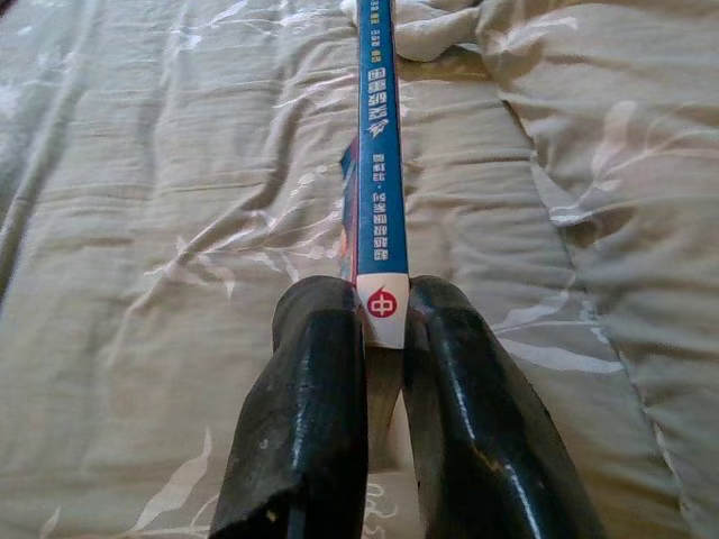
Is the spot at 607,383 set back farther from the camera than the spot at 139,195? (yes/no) no
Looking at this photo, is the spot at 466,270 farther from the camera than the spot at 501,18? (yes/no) no
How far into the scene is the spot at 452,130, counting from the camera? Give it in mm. 445 mm
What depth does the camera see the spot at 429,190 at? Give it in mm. 409 mm
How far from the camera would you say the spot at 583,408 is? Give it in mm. 289 mm
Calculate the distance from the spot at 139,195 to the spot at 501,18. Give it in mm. 391 mm
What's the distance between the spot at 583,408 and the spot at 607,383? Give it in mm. 24 mm
